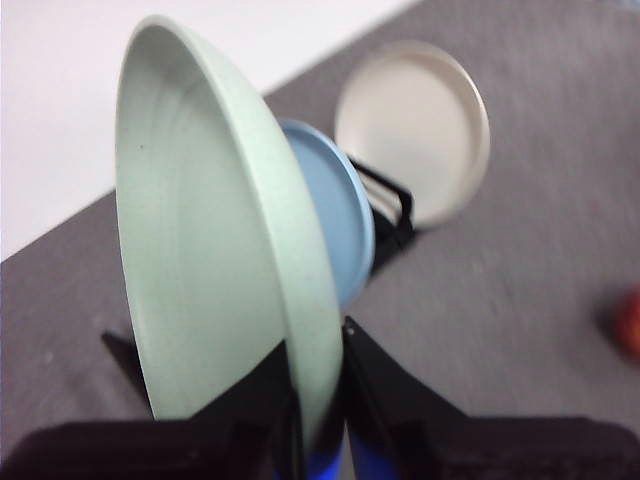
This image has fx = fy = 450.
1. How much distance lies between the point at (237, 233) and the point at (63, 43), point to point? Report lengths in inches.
20.2 in
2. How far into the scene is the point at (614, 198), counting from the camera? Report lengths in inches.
21.1 in
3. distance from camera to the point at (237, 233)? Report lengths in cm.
18.2 cm
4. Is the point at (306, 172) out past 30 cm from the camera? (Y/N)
Y
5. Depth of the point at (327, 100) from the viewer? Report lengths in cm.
73.9 cm
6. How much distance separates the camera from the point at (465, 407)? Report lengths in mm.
421 mm
